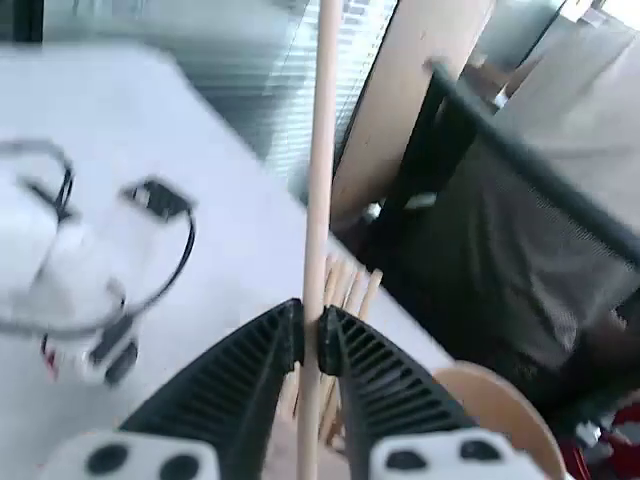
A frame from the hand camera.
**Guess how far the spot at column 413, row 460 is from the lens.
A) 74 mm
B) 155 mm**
A

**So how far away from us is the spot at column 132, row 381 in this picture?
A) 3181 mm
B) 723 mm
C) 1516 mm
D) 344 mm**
D

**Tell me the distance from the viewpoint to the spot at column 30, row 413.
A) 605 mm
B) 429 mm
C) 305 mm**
C

